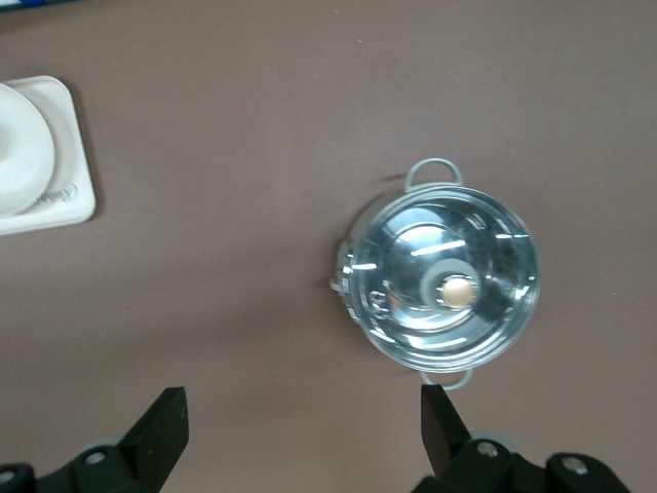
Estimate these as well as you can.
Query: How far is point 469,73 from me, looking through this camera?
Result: Roughly 595 millimeters
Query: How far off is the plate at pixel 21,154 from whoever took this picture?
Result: Roughly 605 millimeters
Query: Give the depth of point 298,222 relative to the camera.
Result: Roughly 623 millimeters
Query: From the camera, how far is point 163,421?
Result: Roughly 127 millimeters
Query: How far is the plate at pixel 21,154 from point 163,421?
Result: Roughly 668 millimeters
